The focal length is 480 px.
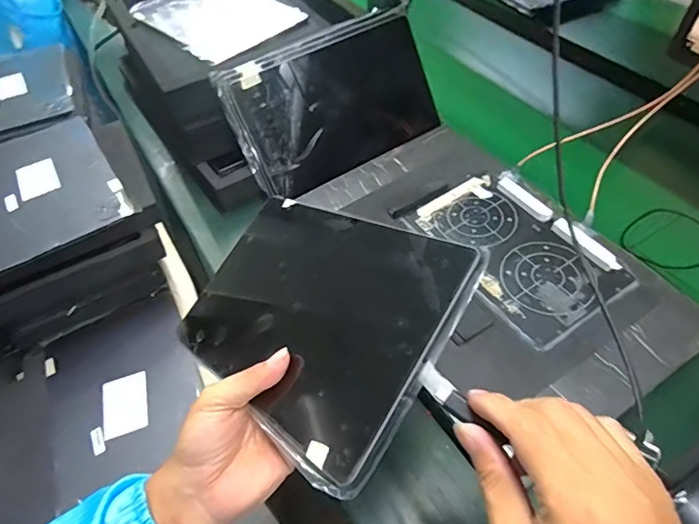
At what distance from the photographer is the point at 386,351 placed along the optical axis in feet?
1.00

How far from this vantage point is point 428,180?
56.9 cm

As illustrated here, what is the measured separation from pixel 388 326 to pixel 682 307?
313mm

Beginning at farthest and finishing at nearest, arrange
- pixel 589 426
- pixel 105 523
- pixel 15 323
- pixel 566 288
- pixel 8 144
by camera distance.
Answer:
pixel 8 144, pixel 15 323, pixel 566 288, pixel 105 523, pixel 589 426

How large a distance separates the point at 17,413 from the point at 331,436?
1.510 ft

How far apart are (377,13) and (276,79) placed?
0.524 feet

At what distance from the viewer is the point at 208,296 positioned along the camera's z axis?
0.45 metres

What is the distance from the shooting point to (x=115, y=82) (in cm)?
80.3

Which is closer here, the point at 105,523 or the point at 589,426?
the point at 589,426

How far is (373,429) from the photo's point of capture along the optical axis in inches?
11.13

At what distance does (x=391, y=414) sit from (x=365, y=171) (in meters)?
0.37

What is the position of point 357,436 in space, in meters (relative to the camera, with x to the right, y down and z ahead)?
(0.005, 0.105, 0.286)

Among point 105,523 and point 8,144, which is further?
point 8,144

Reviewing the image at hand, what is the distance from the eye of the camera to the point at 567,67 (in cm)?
81.6

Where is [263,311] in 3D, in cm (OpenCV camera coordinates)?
(-7.1, 4.1, 39.3)

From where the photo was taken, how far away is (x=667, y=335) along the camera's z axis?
0.43 meters

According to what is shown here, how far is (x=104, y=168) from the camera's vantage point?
579 mm

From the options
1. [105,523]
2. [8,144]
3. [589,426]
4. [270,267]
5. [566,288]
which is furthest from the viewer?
[8,144]

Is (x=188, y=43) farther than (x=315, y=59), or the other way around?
(x=188, y=43)

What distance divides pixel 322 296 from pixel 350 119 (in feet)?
1.08

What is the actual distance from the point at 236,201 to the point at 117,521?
374 millimetres

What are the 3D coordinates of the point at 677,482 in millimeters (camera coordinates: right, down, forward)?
(233, 157, 338)

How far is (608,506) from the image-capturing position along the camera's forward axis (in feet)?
0.66
